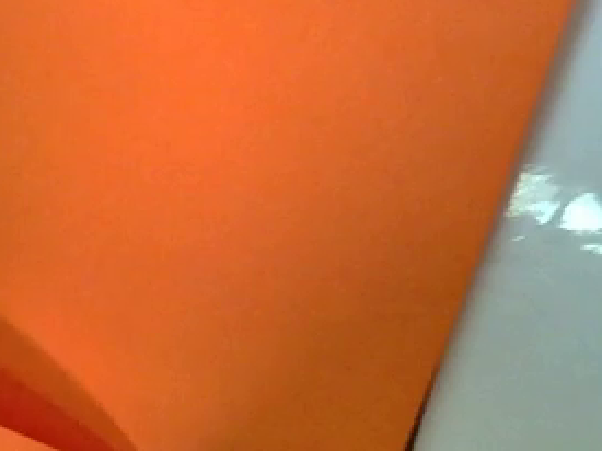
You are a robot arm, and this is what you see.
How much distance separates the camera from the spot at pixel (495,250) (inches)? 3.2 in.
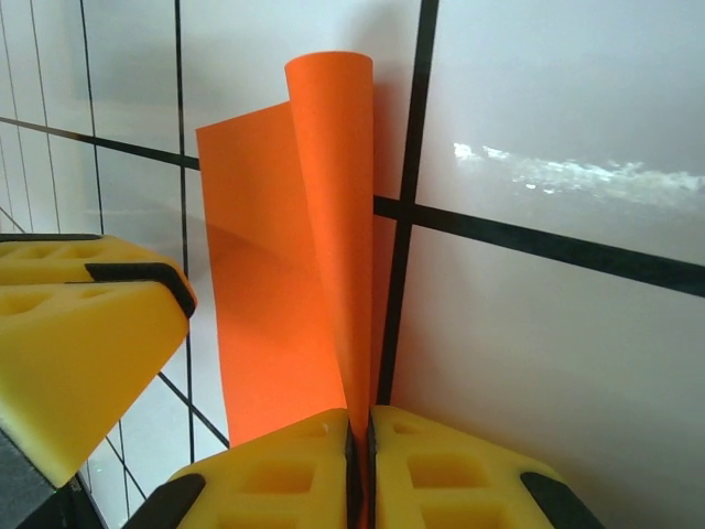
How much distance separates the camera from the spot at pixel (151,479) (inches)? 9.5 in.
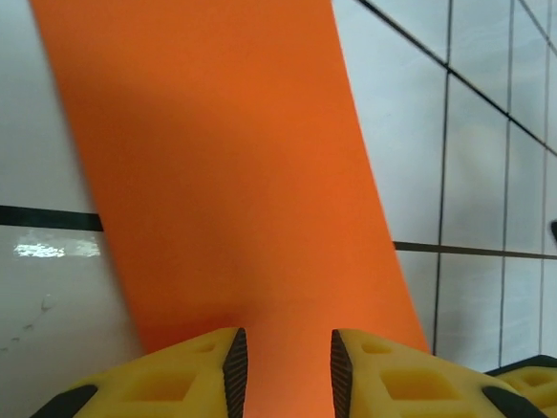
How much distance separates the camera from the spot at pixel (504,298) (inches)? 10.5 in.
